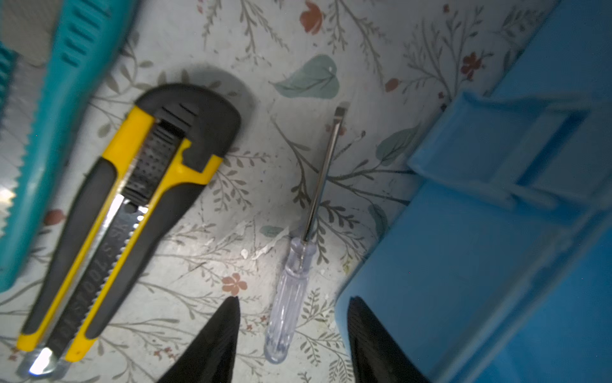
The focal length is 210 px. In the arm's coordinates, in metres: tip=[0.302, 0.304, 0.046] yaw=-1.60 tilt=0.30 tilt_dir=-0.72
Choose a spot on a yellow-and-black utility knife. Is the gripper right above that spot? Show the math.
Yellow-and-black utility knife: at (158, 164)
Going straight down, the gripper lands at: (280, 261)
Offset right in the picture ~ -0.052 m
Offset up in the picture ~ 0.059 m
Picture right, in the arm's axes = (cos(yaw), sin(yaw)) = (cos(-1.60), sin(-1.60)) = (-0.029, -1.000)
Picture up, in the arm's axes = (-sin(yaw), cos(yaw)) = (1.000, -0.029)
Move = offset right * picture right + offset up * picture up = -0.052 * (-0.029, -1.000) + 0.059 * (1.000, -0.029) = (0.061, 0.050) m
Target = tip + move = (0.302, 0.304) + (0.061, 0.050) = (0.363, 0.354) m
Distance to move = sqrt(0.061**2 + 0.050**2) = 0.079 m
Lined up (within 0.02 m)? 0.079 >= 0.02, so no
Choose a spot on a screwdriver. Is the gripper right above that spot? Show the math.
Screwdriver: at (302, 249)
Going straight down, the gripper lands at: (280, 261)
Offset right in the picture ~ 0.014 m
Offset up in the picture ~ 0.005 m
Picture right, in the arm's axes = (cos(yaw), sin(yaw)) = (cos(-1.60), sin(-1.60)) = (-0.029, -1.000)
Picture up, in the arm's axes = (-sin(yaw), cos(yaw)) = (1.000, -0.029)
Move = offset right * picture right + offset up * picture up = 0.014 * (-0.029, -1.000) + 0.005 * (1.000, -0.029) = (0.005, -0.014) m
Target = tip + move = (0.302, 0.304) + (0.005, -0.014) = (0.307, 0.290) m
Distance to move = sqrt(0.005**2 + (-0.014)**2) = 0.015 m
Lined up (within 0.02 m)? 0.015 < 0.02, so yes
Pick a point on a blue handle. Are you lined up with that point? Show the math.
Blue handle: at (94, 21)
Going straight down, the gripper lands at: (280, 261)
Offset right in the picture ~ -0.067 m
Offset up in the picture ~ 0.107 m
Picture right, in the arm's axes = (cos(yaw), sin(yaw)) = (cos(-1.60), sin(-1.60)) = (-0.029, -1.000)
Picture up, in the arm's axes = (-sin(yaw), cos(yaw)) = (1.000, -0.029)
Move = offset right * picture right + offset up * picture up = -0.067 * (-0.029, -1.000) + 0.107 * (1.000, -0.029) = (0.109, 0.064) m
Target = tip + move = (0.302, 0.304) + (0.109, 0.064) = (0.411, 0.368) m
Distance to move = sqrt(0.109**2 + 0.064**2) = 0.126 m
Lined up (within 0.02 m)? 0.126 >= 0.02, so no
